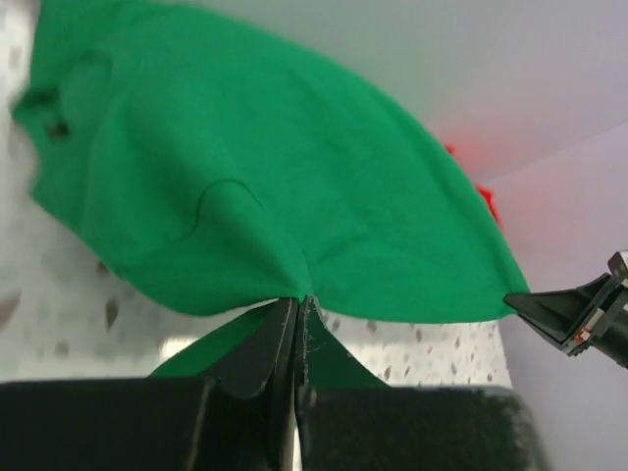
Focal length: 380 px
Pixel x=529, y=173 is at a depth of 0.858 m.
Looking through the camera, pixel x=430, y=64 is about 0.538 m away.
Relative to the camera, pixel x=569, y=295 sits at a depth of 0.468 m.
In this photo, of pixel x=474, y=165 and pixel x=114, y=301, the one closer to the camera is pixel x=114, y=301.
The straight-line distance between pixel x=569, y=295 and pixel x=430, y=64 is 0.359 m.
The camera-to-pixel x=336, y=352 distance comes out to 0.089 m.
